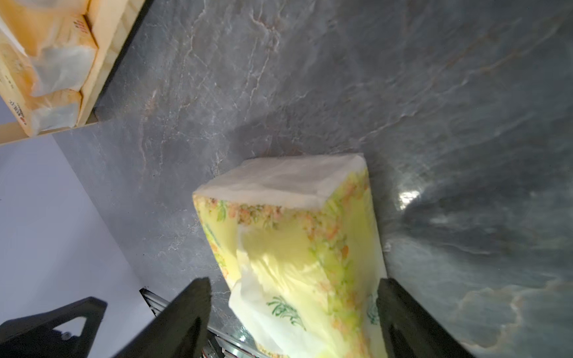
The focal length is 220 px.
Tell me the distance from the camera to the point at (532, 200). (Unit: centimeters) Return JSON.
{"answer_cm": 7.6}
Find the real distance, not the image one, between the point at (126, 103) and the point at (310, 138). (Unit: centimeters) Return JSON.
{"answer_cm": 21.0}
Please determine whether the point at (85, 137) is closer to the camera than the point at (542, 69). Return JSON.
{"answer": false}
Tell me the distance from the viewpoint to the point at (126, 103). (Unit: centimeters) Return JSON.
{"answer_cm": 22.3}
Now find how far the point at (122, 72) is from the point at (33, 39). (Unit: centimeters) Return JSON.
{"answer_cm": 6.9}
If I'm looking through this camera, how far away is the point at (122, 72) in centimeters? Return JSON.
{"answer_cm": 20.3}
